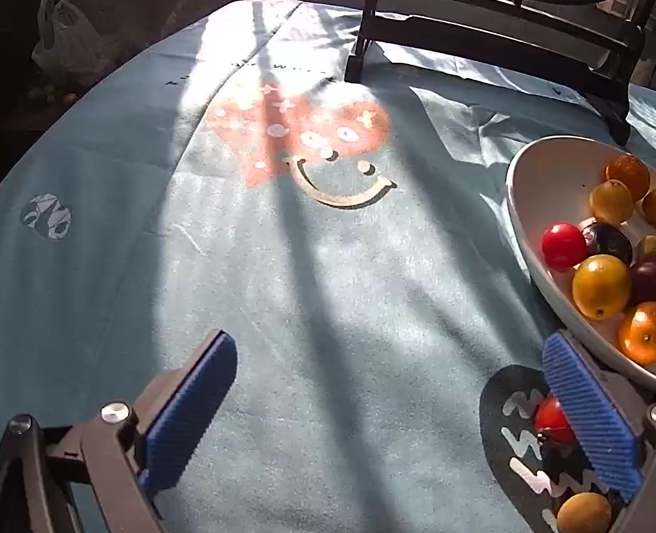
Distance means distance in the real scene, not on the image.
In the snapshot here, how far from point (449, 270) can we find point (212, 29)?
44.5 centimetres

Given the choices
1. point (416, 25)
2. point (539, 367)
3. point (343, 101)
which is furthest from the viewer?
point (416, 25)

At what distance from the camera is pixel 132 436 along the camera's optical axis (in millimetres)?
74

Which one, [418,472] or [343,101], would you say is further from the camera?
[343,101]

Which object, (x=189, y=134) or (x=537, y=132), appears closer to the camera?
(x=189, y=134)

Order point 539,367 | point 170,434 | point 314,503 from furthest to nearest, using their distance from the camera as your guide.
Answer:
point 539,367 > point 314,503 > point 170,434

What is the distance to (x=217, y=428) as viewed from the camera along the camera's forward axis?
16.6 centimetres

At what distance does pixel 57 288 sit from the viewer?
196 mm

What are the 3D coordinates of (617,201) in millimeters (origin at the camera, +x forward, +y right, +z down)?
(236, 221, -46)

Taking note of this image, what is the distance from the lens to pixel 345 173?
27.8cm

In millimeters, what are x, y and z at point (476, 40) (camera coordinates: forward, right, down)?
(386, 172, -271)

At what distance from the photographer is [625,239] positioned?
0.697 ft

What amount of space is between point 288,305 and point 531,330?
0.14 meters

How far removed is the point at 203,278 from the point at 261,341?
0.05 meters

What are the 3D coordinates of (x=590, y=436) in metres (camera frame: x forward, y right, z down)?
(0.074, 0.063, 0.045)

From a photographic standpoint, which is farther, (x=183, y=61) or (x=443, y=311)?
(x=183, y=61)

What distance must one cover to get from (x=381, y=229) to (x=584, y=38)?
384mm

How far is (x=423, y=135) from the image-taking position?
0.31 metres

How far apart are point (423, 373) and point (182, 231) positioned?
0.531 ft

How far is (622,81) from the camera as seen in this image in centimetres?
35.3

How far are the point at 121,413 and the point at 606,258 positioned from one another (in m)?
0.24

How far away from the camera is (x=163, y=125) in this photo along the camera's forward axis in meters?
0.28

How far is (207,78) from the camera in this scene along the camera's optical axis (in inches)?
13.26
